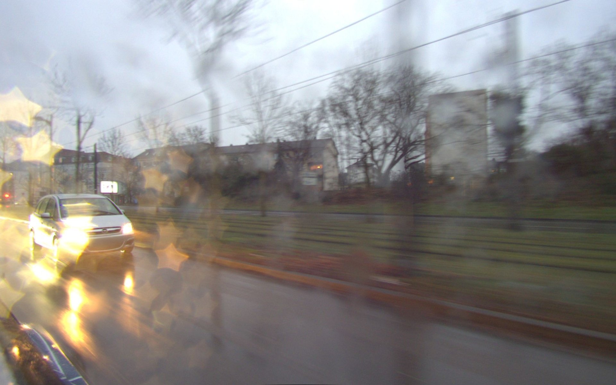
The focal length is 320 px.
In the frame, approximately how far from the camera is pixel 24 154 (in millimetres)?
23732

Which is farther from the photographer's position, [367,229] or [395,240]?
[367,229]

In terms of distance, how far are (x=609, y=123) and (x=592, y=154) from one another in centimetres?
454

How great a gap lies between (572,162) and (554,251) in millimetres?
19233

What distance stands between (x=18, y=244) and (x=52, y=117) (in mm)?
10142

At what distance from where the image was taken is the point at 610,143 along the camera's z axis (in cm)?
1900

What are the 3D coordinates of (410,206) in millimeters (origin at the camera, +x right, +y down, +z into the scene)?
(8537, 1144, 25580)

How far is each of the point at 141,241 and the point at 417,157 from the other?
23.4 m

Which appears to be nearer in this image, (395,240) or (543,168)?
(395,240)

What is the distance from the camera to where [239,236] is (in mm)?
10949

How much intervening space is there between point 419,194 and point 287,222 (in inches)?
537

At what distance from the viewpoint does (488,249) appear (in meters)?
7.90

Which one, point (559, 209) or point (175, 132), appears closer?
point (559, 209)

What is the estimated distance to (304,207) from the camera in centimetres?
3248

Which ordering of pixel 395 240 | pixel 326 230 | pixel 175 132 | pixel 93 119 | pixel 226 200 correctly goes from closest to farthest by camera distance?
pixel 395 240
pixel 326 230
pixel 93 119
pixel 175 132
pixel 226 200

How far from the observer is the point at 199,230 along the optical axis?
1360 centimetres

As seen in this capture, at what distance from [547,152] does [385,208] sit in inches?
463

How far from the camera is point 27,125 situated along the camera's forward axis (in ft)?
77.4

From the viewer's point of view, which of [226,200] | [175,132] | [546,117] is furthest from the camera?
[226,200]

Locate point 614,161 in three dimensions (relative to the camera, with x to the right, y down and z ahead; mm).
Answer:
(20422, -1901, 21008)

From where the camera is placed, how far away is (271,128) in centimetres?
2039

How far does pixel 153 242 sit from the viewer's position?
9.33 meters

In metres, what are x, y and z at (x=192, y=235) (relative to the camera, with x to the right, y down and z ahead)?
(-3.98, 1.53, 11.51)
